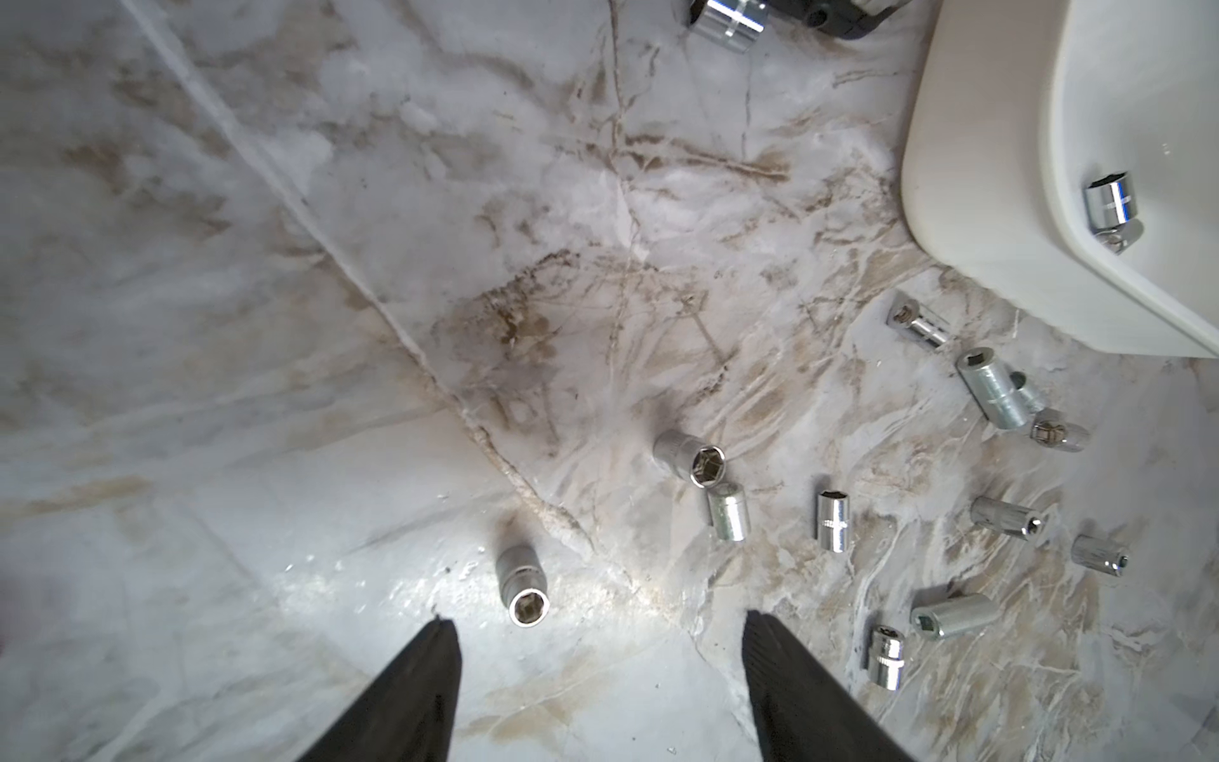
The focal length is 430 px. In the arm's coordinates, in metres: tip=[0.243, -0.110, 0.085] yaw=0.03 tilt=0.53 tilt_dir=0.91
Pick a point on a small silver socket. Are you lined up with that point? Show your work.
Small silver socket: pixel (696, 461)
Where the gripper would land: (535, 521)
Error right in the image ~ 0.053 m
Error up in the image ~ 0.023 m
Image right, in the arm's axes = (cos(yaw), sin(yaw)) = (cos(0.03), sin(0.03)) = (1.000, 0.030)
Image up, in the arm's axes = (-sin(yaw), cos(yaw)) = (-0.030, 1.000)
Move = error right * image right + error up * image up = 0.053 * (1.000, 0.030) + 0.023 * (-0.030, 1.000) = (0.052, 0.025) m
Target = tip + move = (0.243, -0.110) + (0.052, 0.025) = (0.295, -0.085) m
Length of the move = sqrt(0.052**2 + 0.025**2) = 0.058 m
Lined up (within 0.02 m)? 0.058 >= 0.02, so no
